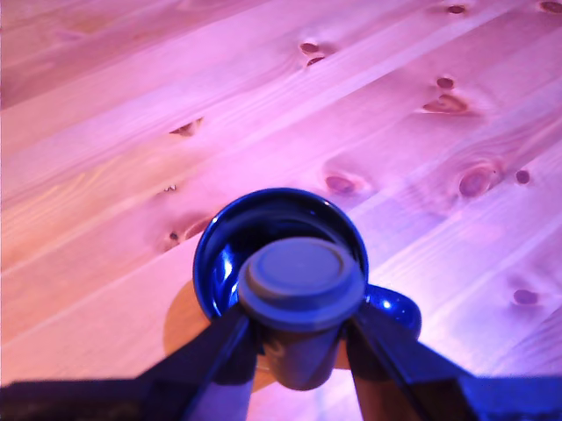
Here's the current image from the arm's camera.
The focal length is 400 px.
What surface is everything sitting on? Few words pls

a knotty wooden tabletop

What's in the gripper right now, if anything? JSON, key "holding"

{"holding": "a small greyish capsule with a rounded lid"}

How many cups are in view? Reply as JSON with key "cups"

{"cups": 1}

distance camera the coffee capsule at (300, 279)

100 millimeters

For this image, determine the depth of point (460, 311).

263 millimeters

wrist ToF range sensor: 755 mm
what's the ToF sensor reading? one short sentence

The wrist ToF sensor reads 755 mm.

